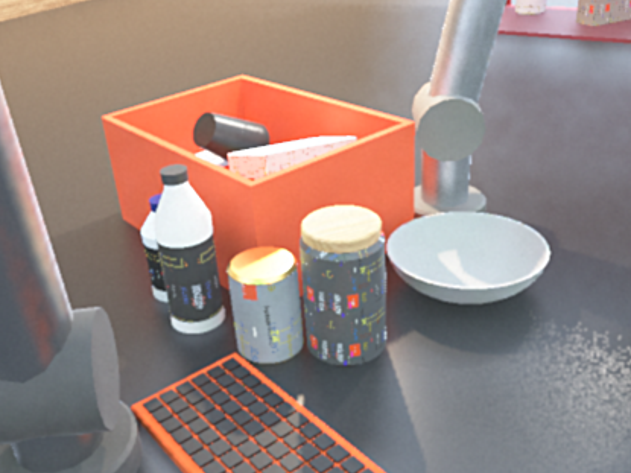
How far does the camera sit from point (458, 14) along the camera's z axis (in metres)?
0.889

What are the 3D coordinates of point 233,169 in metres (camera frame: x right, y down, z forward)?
(-0.110, -0.089, 0.941)

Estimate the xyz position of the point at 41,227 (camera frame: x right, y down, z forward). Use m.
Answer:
(-0.206, -0.007, 0.517)

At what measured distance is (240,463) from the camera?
624 mm

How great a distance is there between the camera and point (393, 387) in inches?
28.64

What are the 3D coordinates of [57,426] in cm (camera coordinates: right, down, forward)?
(-21.1, 15.5, 56.0)

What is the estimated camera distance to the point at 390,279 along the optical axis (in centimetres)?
91.1

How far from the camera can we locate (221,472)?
0.612 metres

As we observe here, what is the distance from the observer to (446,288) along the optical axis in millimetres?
799

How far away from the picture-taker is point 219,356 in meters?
0.785

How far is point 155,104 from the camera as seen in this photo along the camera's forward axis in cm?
107.8

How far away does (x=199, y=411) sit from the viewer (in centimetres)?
68.2
